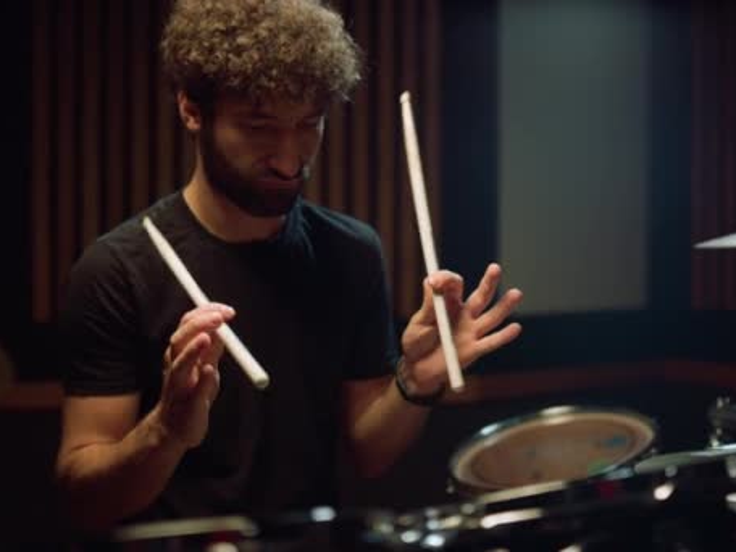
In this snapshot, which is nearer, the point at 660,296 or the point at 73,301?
the point at 73,301

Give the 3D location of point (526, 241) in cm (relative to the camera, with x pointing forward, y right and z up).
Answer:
(381, 58, 13)

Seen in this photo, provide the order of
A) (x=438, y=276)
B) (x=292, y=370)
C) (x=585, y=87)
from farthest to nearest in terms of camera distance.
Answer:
1. (x=585, y=87)
2. (x=292, y=370)
3. (x=438, y=276)

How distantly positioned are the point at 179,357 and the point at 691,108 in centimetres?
301

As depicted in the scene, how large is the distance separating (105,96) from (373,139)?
92 cm

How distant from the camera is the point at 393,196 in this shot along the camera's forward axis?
11.9 ft

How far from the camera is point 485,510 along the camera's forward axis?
1041 mm

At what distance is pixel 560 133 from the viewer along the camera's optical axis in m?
3.87

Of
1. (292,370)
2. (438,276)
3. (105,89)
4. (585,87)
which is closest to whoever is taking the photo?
(438,276)

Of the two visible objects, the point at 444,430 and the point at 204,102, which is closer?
the point at 204,102

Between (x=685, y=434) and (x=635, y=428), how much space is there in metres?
2.24

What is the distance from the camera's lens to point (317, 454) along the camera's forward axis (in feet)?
6.18

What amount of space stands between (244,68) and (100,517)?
76 centimetres

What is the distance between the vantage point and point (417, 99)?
11.8ft

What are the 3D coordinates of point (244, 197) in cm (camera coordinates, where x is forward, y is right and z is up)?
(177, -21, 13)

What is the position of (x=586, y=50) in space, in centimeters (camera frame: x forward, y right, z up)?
(392, 82, 84)

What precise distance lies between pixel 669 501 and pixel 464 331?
0.62 m

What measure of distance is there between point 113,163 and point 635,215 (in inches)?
78.4

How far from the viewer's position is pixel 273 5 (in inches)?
72.8

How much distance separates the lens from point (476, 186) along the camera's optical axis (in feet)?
12.1

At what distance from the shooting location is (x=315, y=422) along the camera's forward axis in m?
1.89

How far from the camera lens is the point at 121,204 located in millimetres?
3215

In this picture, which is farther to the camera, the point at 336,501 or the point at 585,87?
the point at 585,87
